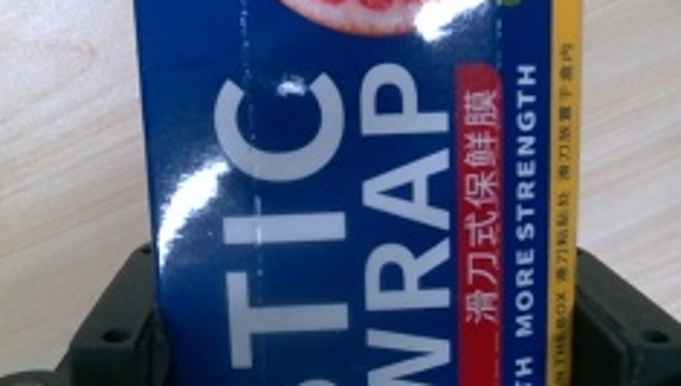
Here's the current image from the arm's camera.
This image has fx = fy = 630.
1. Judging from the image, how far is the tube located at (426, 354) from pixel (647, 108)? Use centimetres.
I can't spot any tube.
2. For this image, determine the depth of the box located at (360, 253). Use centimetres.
7.8 centimeters.
